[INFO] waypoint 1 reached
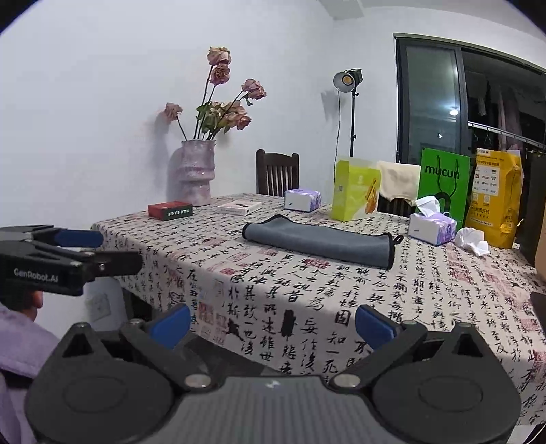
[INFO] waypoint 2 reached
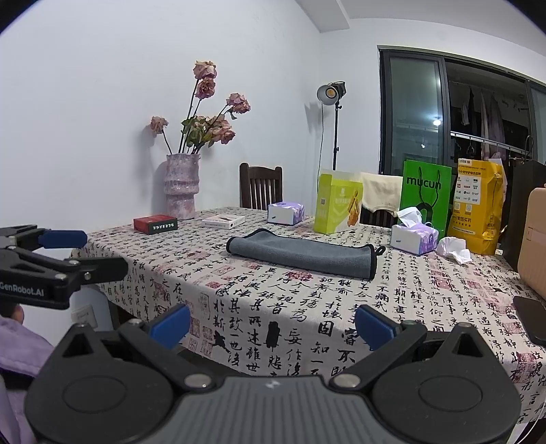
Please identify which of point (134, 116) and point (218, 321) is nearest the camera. point (218, 321)
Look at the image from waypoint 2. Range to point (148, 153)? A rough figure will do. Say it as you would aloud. eighty-two centimetres
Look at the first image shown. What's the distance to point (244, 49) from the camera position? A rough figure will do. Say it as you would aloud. one hundred two centimetres
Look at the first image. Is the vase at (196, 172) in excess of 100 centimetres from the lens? nope
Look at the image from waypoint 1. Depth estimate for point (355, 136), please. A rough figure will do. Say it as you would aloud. one hundred ninety-five centimetres
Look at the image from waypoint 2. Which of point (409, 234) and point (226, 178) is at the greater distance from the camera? point (226, 178)
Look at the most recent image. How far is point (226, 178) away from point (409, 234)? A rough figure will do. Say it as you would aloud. ninety-five centimetres
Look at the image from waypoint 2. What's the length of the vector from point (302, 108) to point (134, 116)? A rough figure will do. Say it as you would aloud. one hundred fifty-five centimetres
